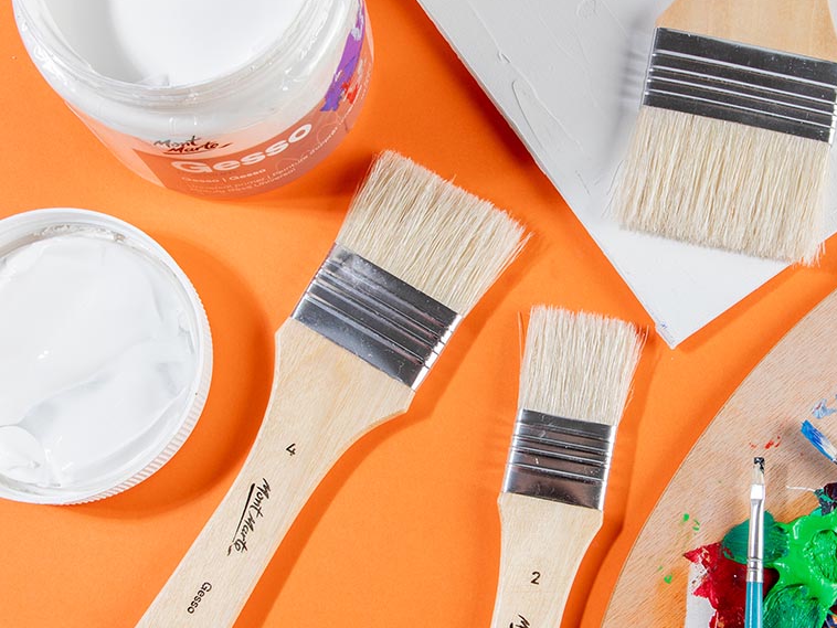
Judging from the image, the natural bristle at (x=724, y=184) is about 6.6 cm long.
